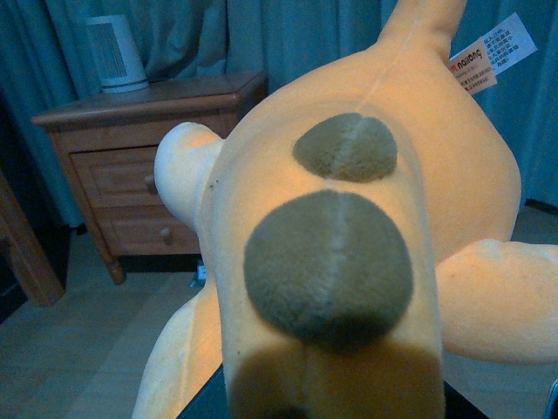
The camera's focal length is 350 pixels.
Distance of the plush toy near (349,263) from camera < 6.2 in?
yes

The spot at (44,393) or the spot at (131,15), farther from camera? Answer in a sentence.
From the camera's viewpoint, the farther of the spot at (44,393) and the spot at (131,15) is the spot at (131,15).

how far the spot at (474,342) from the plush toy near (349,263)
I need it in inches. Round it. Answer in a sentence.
A straight line from the spot at (474,342) to the plush toy near (349,263) would be 3 in long.

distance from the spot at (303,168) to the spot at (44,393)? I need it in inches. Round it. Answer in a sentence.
The spot at (303,168) and the spot at (44,393) sit about 37 in from each other.

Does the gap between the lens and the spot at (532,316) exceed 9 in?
no

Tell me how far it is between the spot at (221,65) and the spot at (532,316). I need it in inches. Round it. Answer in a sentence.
A string stretched from the spot at (221,65) to the spot at (532,316) would measure 40 in.

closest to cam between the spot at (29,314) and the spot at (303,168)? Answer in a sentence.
Comparing how far the spot at (29,314) and the spot at (303,168) are from the camera, the nearer is the spot at (303,168).

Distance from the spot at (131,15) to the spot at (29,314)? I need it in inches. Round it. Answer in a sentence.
The spot at (131,15) lies at a distance from the spot at (29,314) of about 34 in.

